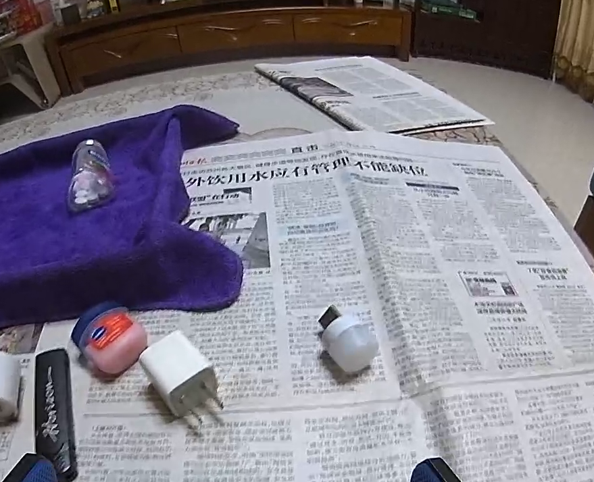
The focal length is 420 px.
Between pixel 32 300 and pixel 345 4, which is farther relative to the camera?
pixel 345 4

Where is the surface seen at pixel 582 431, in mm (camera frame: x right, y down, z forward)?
(165, 90, 174)

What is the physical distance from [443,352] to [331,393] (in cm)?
6.8

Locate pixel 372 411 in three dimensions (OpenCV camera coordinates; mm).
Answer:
(39, 81, 190)

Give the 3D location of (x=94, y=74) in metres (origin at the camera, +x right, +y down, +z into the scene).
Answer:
(-1.013, -0.953, 1.922)

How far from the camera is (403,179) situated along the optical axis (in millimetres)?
343

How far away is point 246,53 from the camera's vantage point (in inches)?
78.68

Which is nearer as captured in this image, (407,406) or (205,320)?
(407,406)

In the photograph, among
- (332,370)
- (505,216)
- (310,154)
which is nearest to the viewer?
(332,370)

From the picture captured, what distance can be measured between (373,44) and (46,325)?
7.271 feet

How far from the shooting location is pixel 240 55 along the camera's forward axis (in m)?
2.000

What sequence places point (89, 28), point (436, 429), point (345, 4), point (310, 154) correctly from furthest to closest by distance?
point (345, 4), point (89, 28), point (310, 154), point (436, 429)

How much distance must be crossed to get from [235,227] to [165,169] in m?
0.068

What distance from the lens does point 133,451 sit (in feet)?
0.558

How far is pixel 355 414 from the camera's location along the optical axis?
18.9 centimetres

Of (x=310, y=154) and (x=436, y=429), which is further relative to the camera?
(x=310, y=154)

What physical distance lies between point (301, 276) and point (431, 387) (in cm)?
10.5

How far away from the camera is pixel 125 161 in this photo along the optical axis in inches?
14.50

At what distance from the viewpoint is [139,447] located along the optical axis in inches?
6.75

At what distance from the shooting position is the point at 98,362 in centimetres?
19.4

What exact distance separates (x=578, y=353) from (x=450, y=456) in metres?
0.121

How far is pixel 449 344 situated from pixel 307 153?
0.714 ft

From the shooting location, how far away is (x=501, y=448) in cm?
16.9
